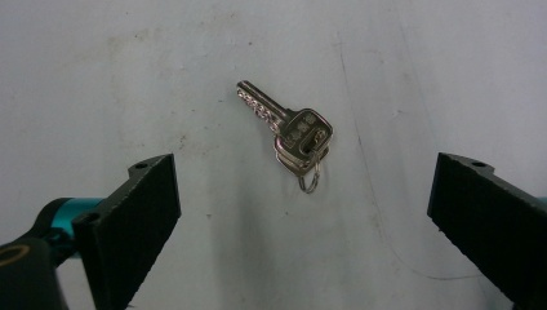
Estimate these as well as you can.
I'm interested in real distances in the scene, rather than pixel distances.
Q1. Work out how far the spot at pixel 185,137 is from the spot at pixel 249,238. Tell me briefly.
A1. 2.4 inches or so.

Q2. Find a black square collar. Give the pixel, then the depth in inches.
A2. I can't answer that: there isn't a black square collar in the photo.

Q3. At what distance from the camera does the spot at pixel 503,128 appear? Tell me briefly.
A3. Roughly 5.3 inches.

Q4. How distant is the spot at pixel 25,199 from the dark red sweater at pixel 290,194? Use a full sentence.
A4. I can't tell, because I don't see any dark red sweater.

Q5. Locate the keys and estimate the distance from the camera (inches).
A5. 293,132, 5.2 inches

